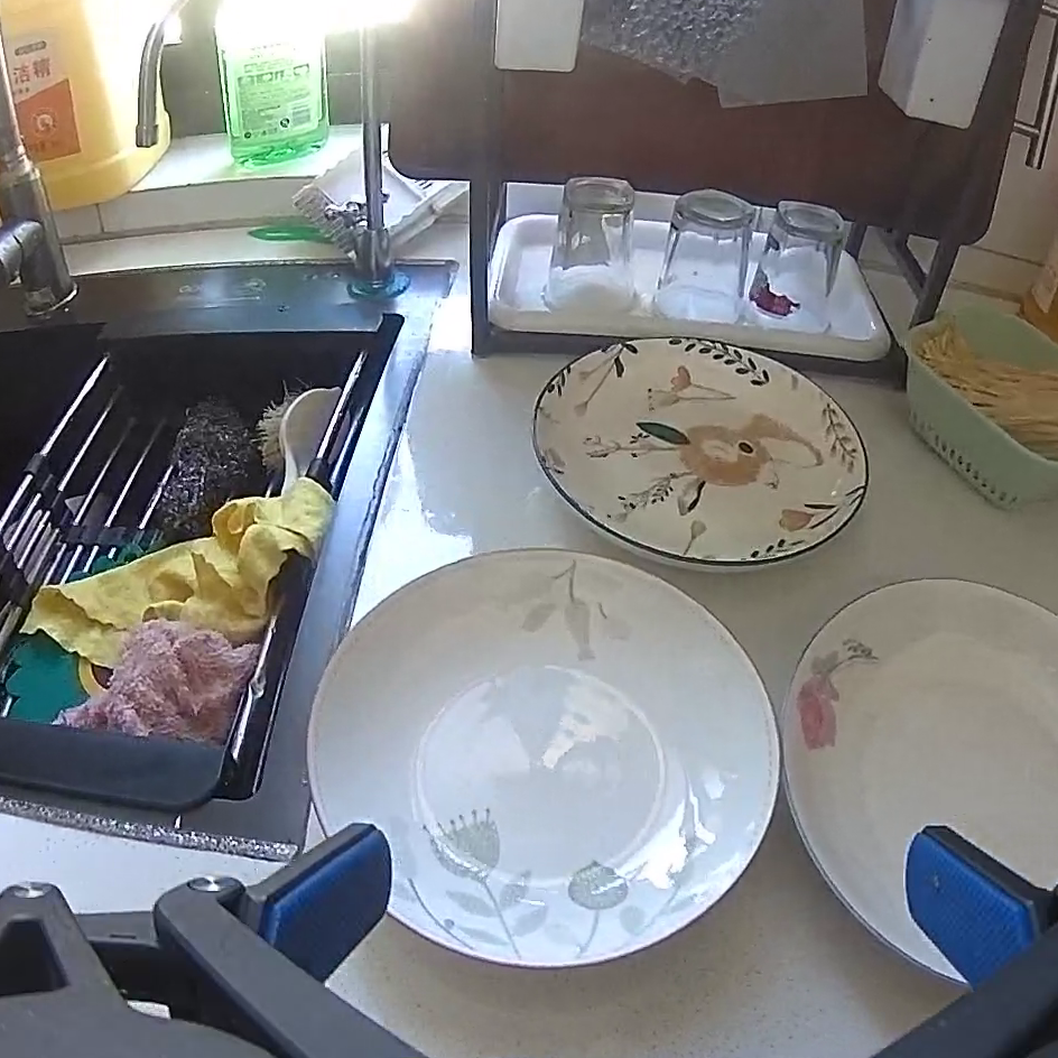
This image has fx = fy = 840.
(1) Would the bird-patterned plate at pixel <705, 454> go between two walls 8.1 cm apart?
Solution: no
(2) Quick one: depth of the green basket? Measure in cm.
Solution: 44.3
(3) Determine the distance from the yellow cloth at pixel <213, 581> to the green basket at pixel <1010, 474>. Measure in cm.
Solution: 45.2
